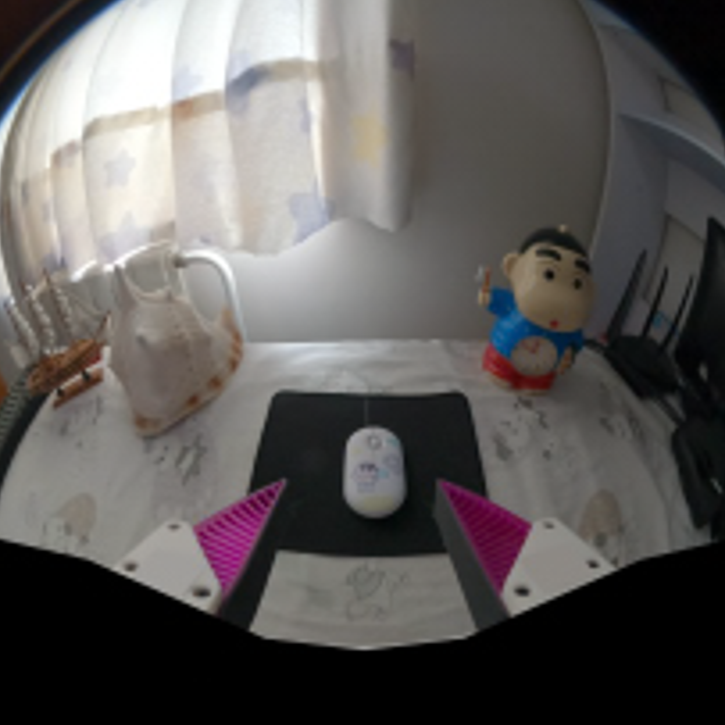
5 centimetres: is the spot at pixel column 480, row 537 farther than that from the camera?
Yes.
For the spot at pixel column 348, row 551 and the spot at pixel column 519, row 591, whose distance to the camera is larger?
spot at pixel column 348, row 551
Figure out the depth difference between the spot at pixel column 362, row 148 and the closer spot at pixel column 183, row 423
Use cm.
10.6
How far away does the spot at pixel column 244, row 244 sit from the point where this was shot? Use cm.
48.8
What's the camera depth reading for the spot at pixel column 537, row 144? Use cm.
42.7
